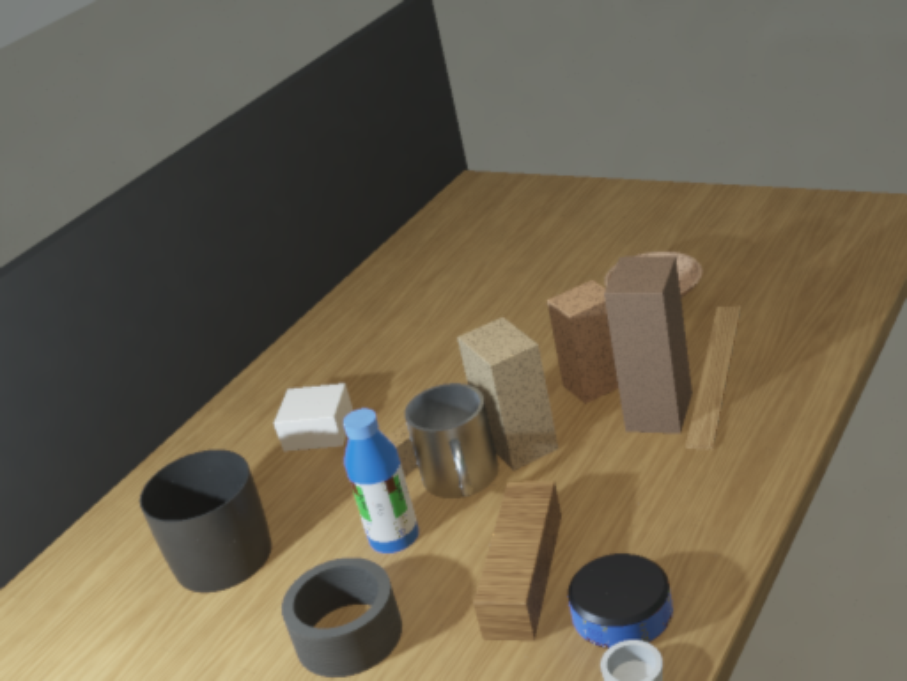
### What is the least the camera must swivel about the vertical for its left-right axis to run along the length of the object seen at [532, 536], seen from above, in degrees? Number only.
77

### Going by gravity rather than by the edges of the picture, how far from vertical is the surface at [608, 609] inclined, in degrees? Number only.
89

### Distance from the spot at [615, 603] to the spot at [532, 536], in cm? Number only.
10.8

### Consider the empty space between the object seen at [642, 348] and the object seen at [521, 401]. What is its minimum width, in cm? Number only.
7.1

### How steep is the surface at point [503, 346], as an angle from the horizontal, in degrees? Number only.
1

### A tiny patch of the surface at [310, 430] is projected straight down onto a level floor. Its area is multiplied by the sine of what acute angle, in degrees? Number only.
0

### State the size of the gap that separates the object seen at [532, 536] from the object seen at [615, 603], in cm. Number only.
2.9

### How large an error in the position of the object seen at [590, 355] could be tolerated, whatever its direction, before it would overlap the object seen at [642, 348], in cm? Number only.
2.1

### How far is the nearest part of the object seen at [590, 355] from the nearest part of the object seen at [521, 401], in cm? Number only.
6.3

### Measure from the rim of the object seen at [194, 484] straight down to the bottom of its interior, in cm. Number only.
8.8

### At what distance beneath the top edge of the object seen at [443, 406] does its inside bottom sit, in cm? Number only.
7.9

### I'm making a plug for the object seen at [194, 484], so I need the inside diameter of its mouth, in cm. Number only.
10.4

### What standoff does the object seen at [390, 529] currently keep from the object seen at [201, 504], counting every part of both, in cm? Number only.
9.6

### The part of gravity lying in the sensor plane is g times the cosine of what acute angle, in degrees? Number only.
31

